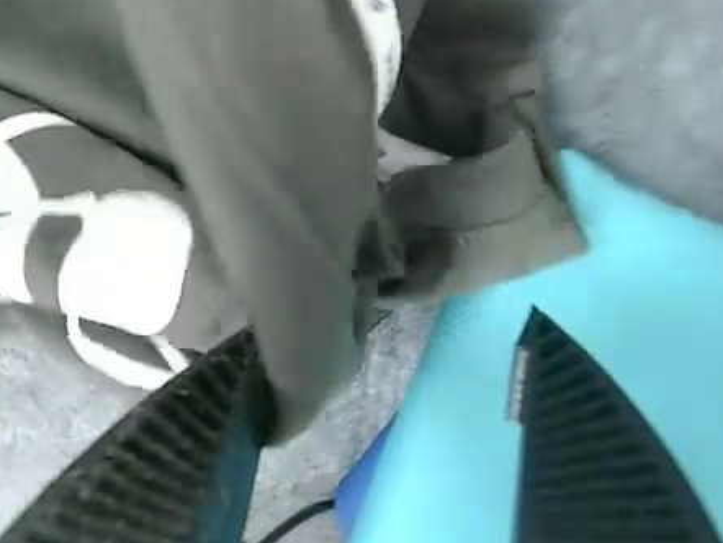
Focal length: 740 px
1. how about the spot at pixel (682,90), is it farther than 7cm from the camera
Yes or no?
yes
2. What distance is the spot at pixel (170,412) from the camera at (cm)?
around 10.7cm
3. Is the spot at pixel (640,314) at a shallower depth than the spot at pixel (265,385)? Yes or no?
no
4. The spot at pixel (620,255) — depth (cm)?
around 16.4cm
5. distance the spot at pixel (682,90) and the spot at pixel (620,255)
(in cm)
around 4.1cm
